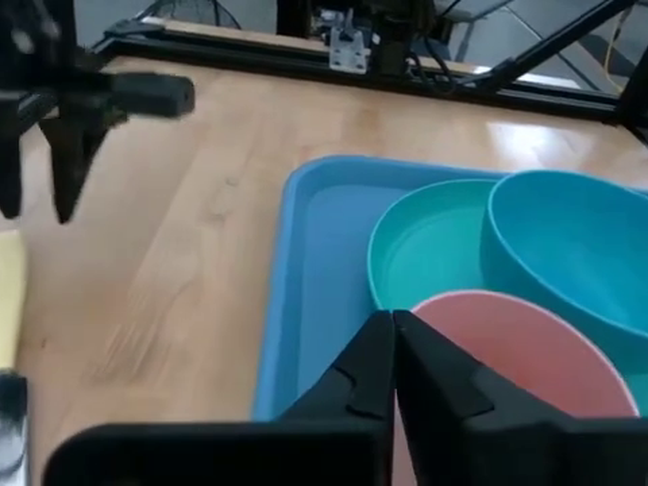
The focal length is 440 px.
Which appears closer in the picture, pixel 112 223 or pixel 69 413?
pixel 69 413

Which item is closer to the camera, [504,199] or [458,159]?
[504,199]

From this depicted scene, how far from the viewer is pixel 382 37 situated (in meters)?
0.591

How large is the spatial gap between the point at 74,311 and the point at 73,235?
0.247 ft

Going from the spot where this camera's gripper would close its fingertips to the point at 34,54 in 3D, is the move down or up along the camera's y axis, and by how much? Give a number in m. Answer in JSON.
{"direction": "up", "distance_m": 0.119}

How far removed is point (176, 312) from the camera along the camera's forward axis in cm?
28.4

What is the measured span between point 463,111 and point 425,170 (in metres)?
0.234

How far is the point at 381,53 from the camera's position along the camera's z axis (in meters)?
0.602

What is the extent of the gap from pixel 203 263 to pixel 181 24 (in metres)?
0.521

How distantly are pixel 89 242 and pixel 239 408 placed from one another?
17.6 centimetres

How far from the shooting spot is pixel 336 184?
0.408 meters

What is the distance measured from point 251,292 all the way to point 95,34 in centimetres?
50.3

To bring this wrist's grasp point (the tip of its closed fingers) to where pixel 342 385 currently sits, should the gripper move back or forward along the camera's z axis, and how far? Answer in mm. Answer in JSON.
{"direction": "back", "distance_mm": 41}

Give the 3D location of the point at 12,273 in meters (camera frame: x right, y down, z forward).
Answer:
(-0.200, 0.020, 0.290)

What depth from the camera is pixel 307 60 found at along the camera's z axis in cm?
62.3

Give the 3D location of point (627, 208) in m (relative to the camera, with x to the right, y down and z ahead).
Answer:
(0.209, -0.024, 0.289)

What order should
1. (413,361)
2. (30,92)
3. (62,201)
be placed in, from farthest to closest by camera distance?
(62,201) > (30,92) > (413,361)

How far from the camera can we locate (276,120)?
0.506 m

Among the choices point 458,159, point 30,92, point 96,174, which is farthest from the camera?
point 458,159

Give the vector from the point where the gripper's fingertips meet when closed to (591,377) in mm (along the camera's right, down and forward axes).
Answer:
(80, 28, 42)

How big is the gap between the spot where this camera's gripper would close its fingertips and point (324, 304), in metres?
0.194

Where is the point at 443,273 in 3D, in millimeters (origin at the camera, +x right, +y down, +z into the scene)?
(90, 23, 326)

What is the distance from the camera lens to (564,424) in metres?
0.035

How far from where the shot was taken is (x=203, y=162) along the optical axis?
424 millimetres

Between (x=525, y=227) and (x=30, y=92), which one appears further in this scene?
(x=525, y=227)

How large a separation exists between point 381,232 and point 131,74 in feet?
0.606

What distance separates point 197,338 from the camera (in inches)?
10.68
